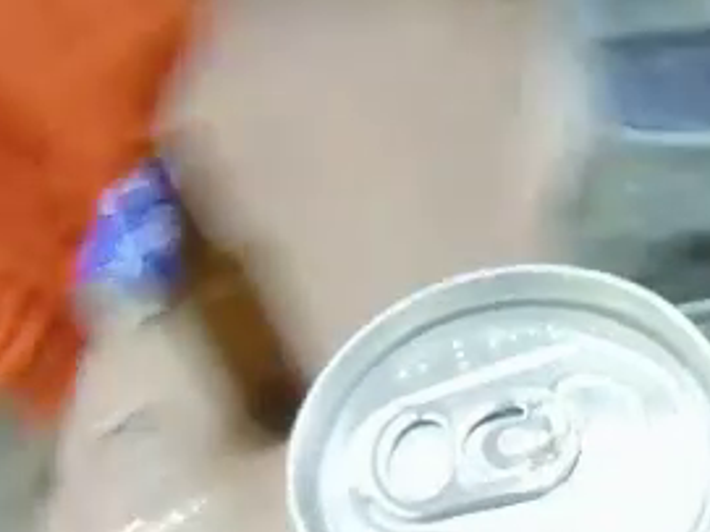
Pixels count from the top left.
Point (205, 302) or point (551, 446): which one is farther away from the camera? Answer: Point (205, 302).
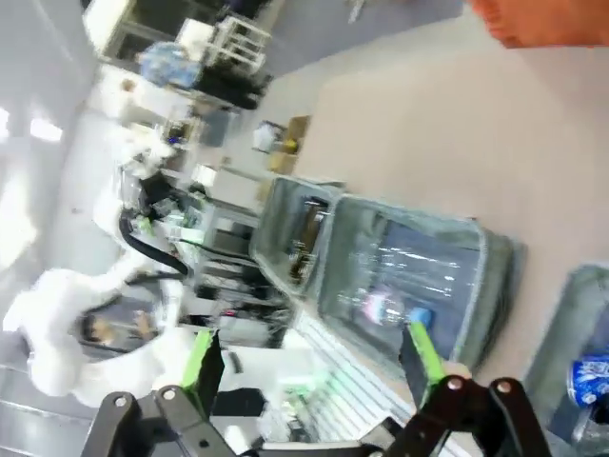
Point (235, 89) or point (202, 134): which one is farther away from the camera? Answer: Point (235, 89).
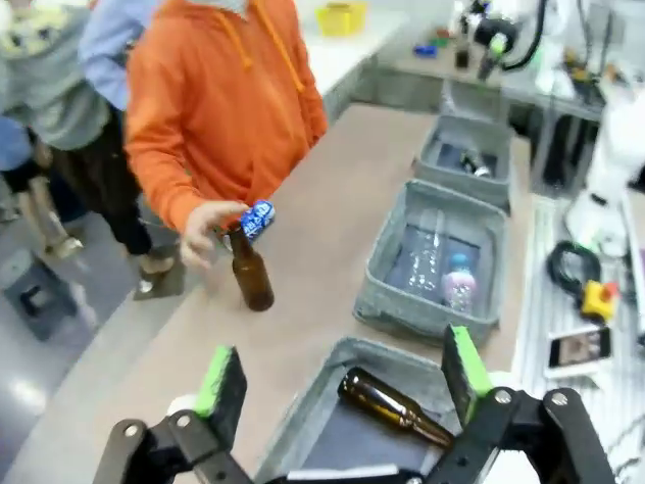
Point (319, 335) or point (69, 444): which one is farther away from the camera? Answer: Point (69, 444).
